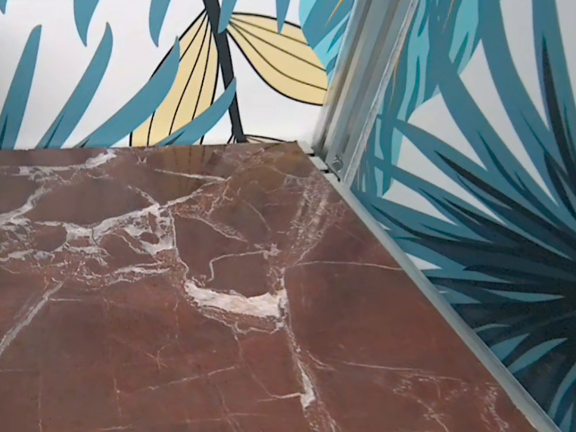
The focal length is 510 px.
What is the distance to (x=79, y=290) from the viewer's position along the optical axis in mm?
295

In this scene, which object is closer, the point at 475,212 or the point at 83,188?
the point at 83,188

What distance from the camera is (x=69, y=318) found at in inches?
10.87

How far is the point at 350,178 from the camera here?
0.579 metres

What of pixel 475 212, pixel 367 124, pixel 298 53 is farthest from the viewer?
pixel 367 124

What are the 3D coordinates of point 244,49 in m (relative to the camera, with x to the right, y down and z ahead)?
(-0.044, -0.140, 0.496)

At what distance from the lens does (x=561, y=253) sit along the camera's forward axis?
1.290ft

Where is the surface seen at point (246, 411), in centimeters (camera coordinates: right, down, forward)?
(-2.1, 9.5, 26.4)

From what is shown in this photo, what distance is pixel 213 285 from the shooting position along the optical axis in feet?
1.101

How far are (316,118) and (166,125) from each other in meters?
0.157

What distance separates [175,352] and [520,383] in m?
0.255

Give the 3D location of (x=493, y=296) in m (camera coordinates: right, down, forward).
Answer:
(0.138, 0.058, 0.436)

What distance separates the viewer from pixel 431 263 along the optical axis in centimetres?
48.7

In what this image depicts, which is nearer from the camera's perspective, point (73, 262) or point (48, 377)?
point (48, 377)

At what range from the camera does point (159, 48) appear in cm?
45.7

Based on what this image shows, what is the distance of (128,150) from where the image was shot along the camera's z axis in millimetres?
441

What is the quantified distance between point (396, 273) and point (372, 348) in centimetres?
7.8

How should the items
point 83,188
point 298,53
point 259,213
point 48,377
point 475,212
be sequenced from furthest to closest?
point 298,53
point 475,212
point 259,213
point 83,188
point 48,377

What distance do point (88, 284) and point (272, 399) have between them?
0.422 feet

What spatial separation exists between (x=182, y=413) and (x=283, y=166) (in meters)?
0.270

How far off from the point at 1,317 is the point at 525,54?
37.5cm

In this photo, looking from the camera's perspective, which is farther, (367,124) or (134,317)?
(367,124)

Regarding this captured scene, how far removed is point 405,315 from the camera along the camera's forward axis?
361mm
